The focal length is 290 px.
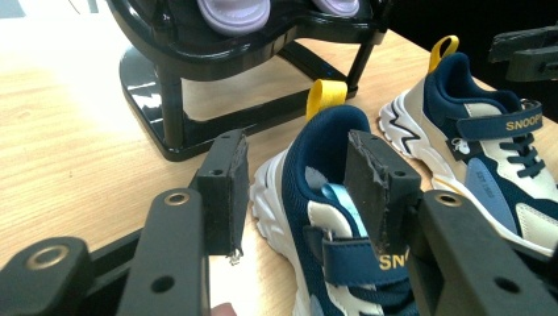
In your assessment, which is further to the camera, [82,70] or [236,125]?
[82,70]

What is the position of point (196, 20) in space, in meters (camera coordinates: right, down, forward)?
(-0.058, -0.099, 0.205)

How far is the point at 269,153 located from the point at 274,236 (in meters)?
0.098

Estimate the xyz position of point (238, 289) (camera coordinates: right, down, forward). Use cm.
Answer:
(-2.6, 8.9, 19.2)

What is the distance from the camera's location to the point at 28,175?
0.715ft

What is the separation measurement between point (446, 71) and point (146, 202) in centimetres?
30.3

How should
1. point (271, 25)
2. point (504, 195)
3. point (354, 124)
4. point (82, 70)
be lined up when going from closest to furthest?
point (354, 124) < point (271, 25) < point (504, 195) < point (82, 70)

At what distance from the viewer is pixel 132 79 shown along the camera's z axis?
302mm

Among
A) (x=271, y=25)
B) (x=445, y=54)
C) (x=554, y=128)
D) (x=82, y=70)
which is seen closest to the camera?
(x=271, y=25)

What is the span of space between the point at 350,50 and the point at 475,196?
32.7cm

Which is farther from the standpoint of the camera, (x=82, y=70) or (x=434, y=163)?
(x=82, y=70)

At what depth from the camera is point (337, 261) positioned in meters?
0.128

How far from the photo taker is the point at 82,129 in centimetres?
25.9

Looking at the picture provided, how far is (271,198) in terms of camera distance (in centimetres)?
20.9

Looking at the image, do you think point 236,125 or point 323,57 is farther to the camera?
point 323,57

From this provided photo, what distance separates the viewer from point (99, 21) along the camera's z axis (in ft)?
1.302

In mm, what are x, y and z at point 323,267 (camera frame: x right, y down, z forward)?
(23, 57, 146)

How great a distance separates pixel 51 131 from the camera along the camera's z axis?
0.252 meters

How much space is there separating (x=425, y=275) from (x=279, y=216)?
13.6 cm

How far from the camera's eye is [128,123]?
0.905ft

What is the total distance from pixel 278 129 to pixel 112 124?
0.164 meters

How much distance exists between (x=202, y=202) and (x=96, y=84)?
304 mm

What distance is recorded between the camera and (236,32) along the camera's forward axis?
20.6 centimetres
